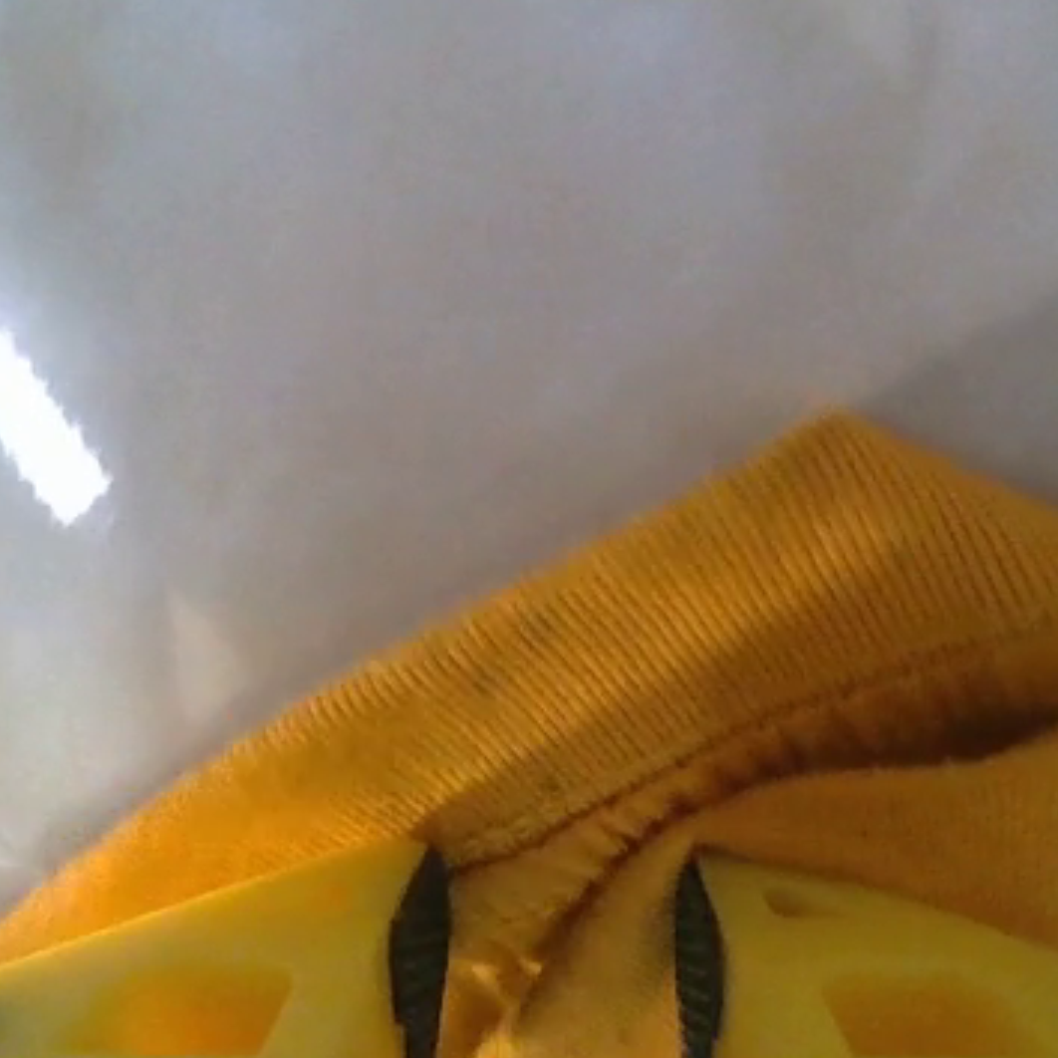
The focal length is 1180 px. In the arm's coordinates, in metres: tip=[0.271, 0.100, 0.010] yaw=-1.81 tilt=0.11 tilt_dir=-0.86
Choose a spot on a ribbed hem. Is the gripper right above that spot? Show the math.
Ribbed hem: pixel (808, 641)
Where the gripper would land: (558, 896)
Error right in the image ≈ 0.017 m
Error up in the image ≈ 0.024 m
Image right, in the arm's axes = (cos(yaw), sin(yaw)) = (cos(-1.81), sin(-1.81)) = (-0.237, -0.972)
Image up, in the arm's axes = (-sin(yaw), cos(yaw)) = (0.972, -0.237)
Move = error right × image right + error up × image up = 0.017 × (-0.237, -0.972) + 0.024 × (0.972, -0.237) = (0.019, -0.022) m
New position = tip + move = (0.271, 0.100) + (0.019, -0.022) = (0.290, 0.078) m
Distance to move = √(0.019² + (-0.022)²) = 0.029 m
Lined up (within 0.02 m)? 0.029 ≥ 0.02, so no
